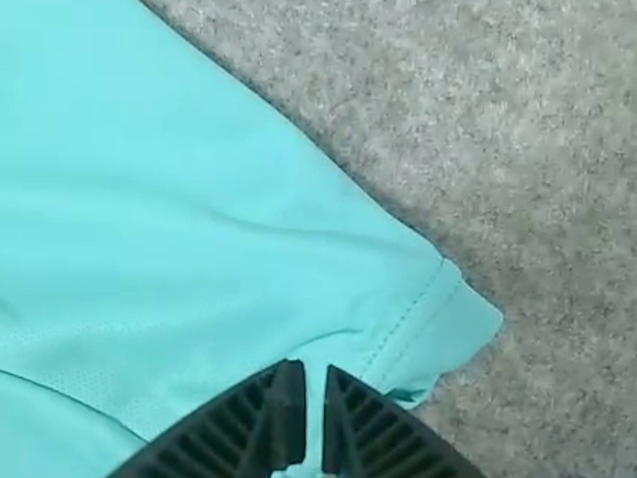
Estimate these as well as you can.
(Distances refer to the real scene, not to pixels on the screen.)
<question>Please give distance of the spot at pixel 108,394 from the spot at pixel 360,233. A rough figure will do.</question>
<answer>Around 10 cm, point to point.</answer>
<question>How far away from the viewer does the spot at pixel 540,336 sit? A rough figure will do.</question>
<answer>That's 26 cm.</answer>
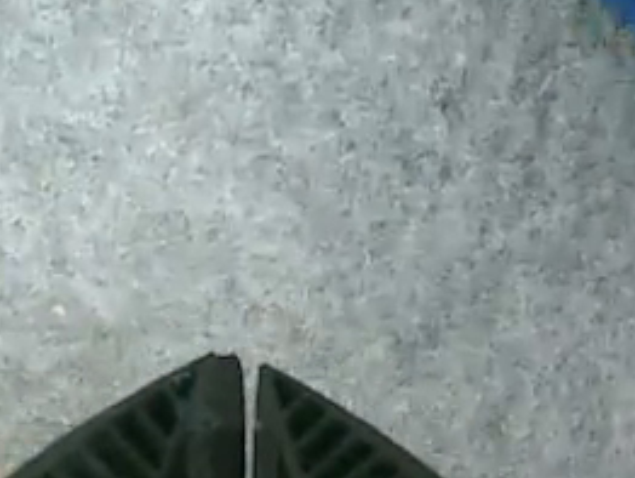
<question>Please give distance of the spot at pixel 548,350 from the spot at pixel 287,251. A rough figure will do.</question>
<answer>Around 6 cm, point to point.</answer>
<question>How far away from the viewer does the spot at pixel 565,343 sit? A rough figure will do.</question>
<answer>That's 23 cm.</answer>
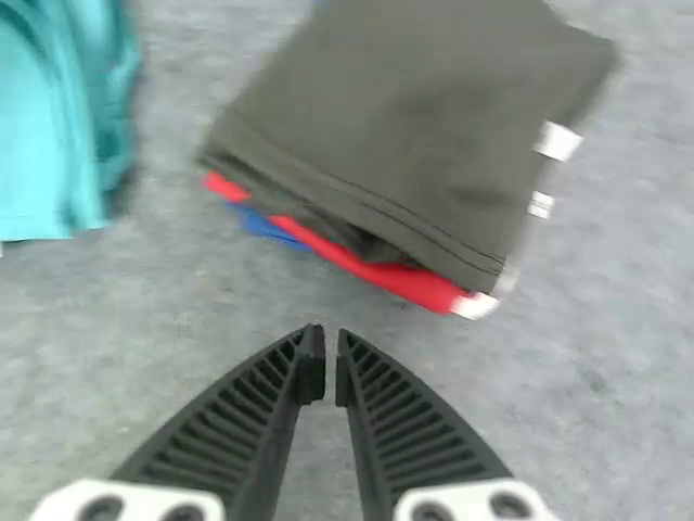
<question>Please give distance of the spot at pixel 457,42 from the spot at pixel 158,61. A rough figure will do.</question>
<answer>Around 17 cm, point to point.</answer>
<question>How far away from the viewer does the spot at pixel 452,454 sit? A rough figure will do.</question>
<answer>That's 9 cm.</answer>
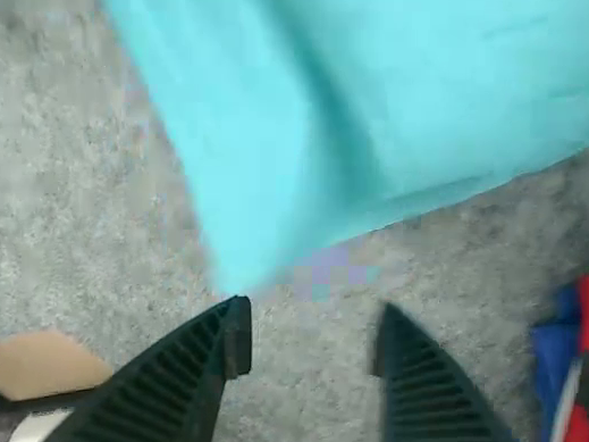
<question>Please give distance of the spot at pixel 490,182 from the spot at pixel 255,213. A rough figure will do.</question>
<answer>Around 8 cm, point to point.</answer>
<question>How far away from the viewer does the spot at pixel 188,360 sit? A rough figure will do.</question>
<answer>That's 11 cm.</answer>
